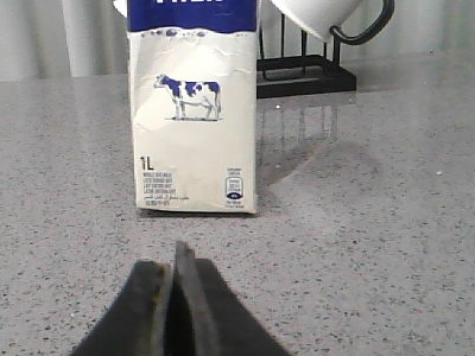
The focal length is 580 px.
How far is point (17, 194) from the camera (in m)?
0.418
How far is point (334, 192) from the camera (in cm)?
38.2
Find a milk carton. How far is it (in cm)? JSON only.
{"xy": [194, 59], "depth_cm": 32.4}
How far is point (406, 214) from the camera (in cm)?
34.7
